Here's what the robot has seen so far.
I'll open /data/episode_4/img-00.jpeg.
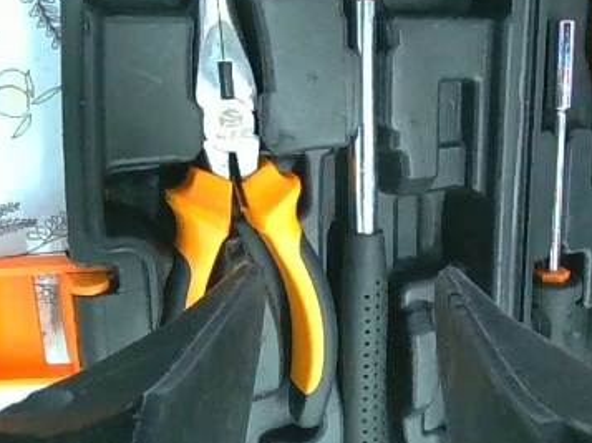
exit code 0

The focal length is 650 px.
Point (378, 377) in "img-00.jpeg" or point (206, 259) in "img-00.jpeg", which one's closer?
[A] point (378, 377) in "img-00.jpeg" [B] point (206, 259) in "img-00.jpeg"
[B]

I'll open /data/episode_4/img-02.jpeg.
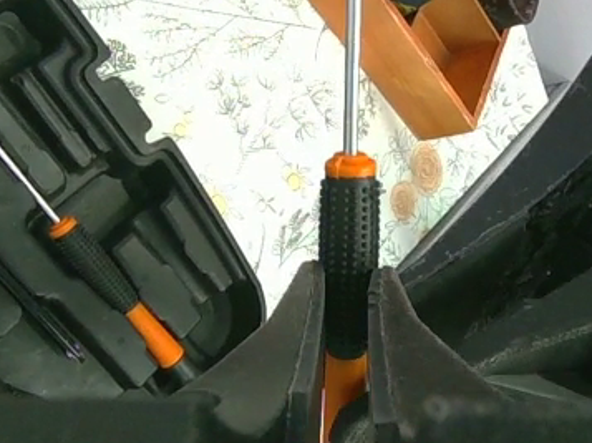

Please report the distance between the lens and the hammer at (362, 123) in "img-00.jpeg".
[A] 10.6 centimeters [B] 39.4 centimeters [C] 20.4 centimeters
[C]

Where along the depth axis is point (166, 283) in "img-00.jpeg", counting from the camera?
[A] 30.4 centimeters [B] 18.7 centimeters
[B]

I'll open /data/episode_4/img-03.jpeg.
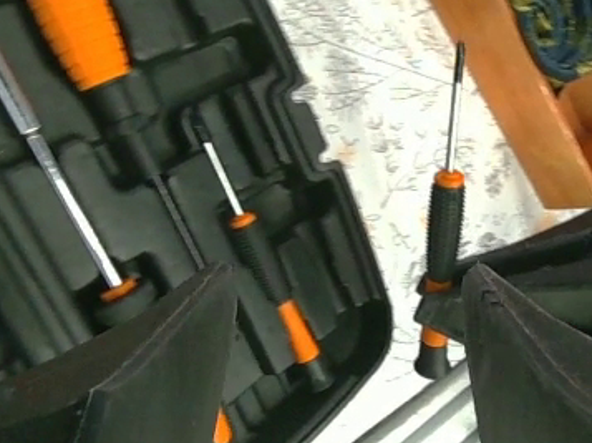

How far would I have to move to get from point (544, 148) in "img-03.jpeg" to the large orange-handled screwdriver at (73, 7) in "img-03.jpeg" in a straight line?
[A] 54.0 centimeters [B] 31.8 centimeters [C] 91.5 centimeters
[B]

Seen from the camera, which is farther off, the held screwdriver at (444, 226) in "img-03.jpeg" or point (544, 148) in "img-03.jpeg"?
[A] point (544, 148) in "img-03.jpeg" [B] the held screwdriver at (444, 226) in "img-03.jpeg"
[A]

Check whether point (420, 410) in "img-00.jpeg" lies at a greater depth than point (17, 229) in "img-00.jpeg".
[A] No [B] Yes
[B]

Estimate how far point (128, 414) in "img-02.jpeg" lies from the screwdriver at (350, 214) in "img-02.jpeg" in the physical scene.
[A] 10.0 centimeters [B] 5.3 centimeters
[A]

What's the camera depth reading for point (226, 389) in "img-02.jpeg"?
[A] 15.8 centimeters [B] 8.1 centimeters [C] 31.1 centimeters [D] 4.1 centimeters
[B]

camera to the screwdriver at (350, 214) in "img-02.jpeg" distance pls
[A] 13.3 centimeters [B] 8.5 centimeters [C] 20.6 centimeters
[A]

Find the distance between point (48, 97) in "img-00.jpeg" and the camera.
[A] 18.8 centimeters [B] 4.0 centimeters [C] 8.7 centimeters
[A]

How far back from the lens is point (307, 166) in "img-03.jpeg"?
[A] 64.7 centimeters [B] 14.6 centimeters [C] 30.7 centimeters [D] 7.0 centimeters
[C]

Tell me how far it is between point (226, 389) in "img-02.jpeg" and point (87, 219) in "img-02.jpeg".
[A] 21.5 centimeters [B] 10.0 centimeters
[A]

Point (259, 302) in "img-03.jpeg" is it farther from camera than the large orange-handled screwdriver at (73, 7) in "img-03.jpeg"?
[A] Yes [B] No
[A]

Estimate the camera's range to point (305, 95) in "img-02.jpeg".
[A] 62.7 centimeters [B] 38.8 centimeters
[B]

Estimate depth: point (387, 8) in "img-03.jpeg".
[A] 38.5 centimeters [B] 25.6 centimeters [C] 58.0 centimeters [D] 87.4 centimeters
[A]

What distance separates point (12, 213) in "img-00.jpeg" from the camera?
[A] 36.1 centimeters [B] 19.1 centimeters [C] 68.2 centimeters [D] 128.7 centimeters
[B]

